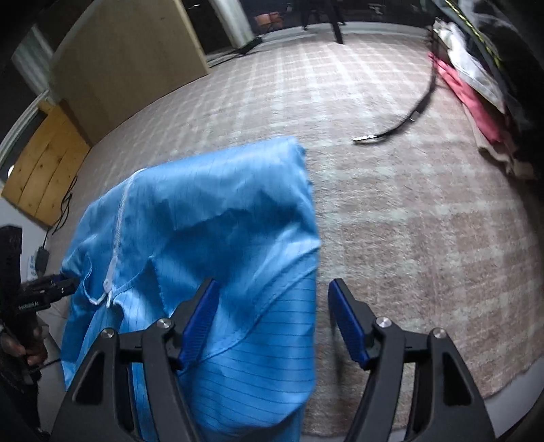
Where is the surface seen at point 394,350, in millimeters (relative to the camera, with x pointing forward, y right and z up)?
(52, 41, -40)

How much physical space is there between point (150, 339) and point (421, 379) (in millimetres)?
99

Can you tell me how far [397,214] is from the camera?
0.495 ft

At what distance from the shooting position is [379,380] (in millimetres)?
42

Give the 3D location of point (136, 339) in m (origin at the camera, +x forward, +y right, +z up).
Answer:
(0.058, -0.051, -0.042)

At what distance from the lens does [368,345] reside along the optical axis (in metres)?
0.061

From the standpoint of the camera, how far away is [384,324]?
0.065 metres

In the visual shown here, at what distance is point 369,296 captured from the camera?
13.2 centimetres

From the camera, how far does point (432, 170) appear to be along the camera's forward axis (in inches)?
6.21

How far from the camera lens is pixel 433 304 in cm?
11.2

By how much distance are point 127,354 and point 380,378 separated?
86 mm

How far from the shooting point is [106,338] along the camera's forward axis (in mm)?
52

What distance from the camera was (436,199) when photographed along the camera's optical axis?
14.5cm

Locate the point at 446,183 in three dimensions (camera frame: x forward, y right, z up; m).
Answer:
(0.148, 0.170, 0.044)
